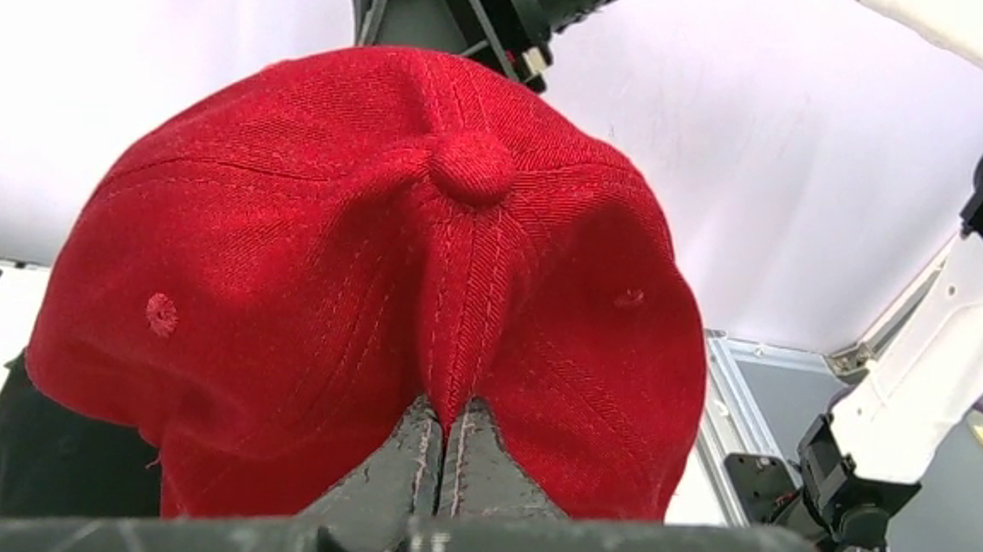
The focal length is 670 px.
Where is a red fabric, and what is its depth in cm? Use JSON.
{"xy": [368, 229], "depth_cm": 13.1}
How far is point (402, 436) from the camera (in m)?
0.114
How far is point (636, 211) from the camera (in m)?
0.140
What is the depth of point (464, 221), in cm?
12.5
